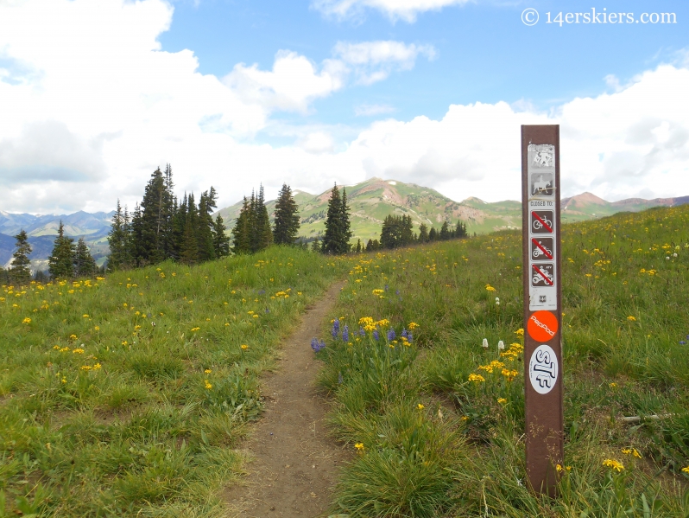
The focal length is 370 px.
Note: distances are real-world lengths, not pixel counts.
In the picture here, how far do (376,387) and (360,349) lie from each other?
812 mm

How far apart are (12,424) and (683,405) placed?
588 centimetres

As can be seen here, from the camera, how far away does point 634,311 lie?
507cm

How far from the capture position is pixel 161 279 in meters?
10.5

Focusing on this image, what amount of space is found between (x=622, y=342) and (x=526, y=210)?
118 inches

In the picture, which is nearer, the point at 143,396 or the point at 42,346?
the point at 143,396

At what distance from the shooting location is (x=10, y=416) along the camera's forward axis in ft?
12.0

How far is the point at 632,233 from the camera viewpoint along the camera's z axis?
1067 cm

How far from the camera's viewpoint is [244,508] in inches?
112

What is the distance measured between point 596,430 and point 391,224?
2334 inches

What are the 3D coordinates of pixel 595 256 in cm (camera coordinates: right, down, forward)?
(556, -5, 824)

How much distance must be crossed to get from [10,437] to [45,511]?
3.62 ft

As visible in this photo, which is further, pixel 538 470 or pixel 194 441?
pixel 194 441

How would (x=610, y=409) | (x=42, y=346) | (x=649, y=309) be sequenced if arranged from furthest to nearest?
1. (x=42, y=346)
2. (x=649, y=309)
3. (x=610, y=409)

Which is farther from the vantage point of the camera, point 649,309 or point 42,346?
point 42,346

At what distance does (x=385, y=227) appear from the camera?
61.0 metres

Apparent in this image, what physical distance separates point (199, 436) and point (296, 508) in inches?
49.6

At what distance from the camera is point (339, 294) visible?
29.4 ft

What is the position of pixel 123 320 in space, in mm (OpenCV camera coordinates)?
(-4082, 1132, 6840)

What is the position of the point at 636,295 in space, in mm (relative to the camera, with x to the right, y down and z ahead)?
(4344, 541, 5521)

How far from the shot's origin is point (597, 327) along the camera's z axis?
15.6 ft

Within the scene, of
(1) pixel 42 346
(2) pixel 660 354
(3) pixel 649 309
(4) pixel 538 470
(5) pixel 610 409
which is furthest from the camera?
(1) pixel 42 346

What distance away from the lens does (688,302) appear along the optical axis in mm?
5006
